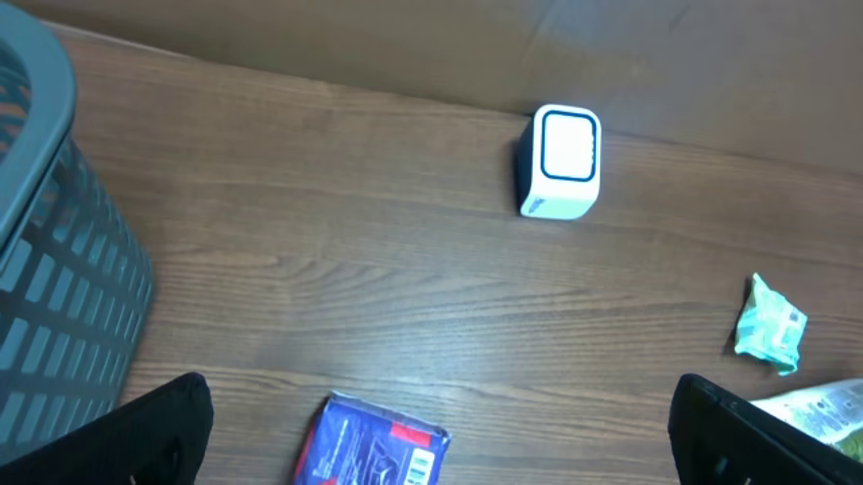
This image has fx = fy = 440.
side offset from the jaws to the grey basket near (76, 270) (cm; positive means left): 23.6
viewer distance to the grey basket (cm): 28.6
